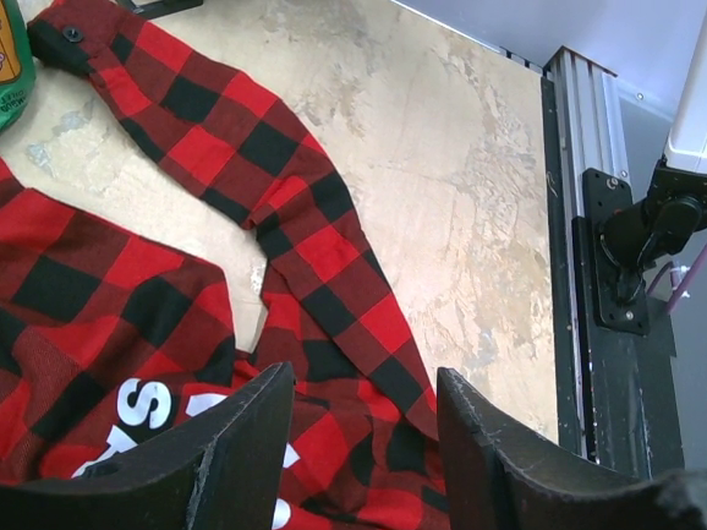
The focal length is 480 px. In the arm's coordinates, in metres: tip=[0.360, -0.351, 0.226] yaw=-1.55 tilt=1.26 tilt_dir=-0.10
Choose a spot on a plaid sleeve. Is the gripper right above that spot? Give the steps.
Plaid sleeve: at (363, 520)
Spot straight below the gripper: (267, 442)
Error right in the picture: about 0.054 m
Error up in the picture: about -0.048 m
Picture right, in the arm's axes = (cos(yaw), sin(yaw)) = (cos(-1.55), sin(-1.55)) = (0.021, -1.000)
Picture up, in the arm's axes = (-sin(yaw), cos(yaw)) = (1.000, 0.021)
Move = error right * picture right + error up * picture up = 0.054 * (0.021, -1.000) + (-0.048) * (1.000, 0.021) = (-0.047, -0.055) m
New position = tip + move = (0.360, -0.351) + (-0.047, -0.055) = (0.313, -0.406) m
Distance to move = sqrt((-0.047)^2 + (-0.055)^2) = 0.072 m
Lined up (within 0.02 m)? 0.072 >= 0.02, so no
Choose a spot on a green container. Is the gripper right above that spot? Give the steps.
Green container: at (12, 74)
Spot straight below the gripper: (267, 442)
Error right in the picture: about -0.188 m
Error up in the picture: about 0.214 m
Picture right, in the arm's axes = (cos(yaw), sin(yaw)) = (cos(-1.55), sin(-1.55)) = (0.021, -1.000)
Picture up, in the arm's axes = (-sin(yaw), cos(yaw)) = (1.000, 0.021)
Move = error right * picture right + error up * picture up = -0.188 * (0.021, -1.000) + 0.214 * (1.000, 0.021) = (0.210, 0.192) m
New position = tip + move = (0.360, -0.351) + (0.210, 0.192) = (0.570, -0.159) m
Distance to move = sqrt(0.210^2 + 0.192^2) = 0.285 m
Lined up (within 0.02 m)? 0.285 >= 0.02, so no
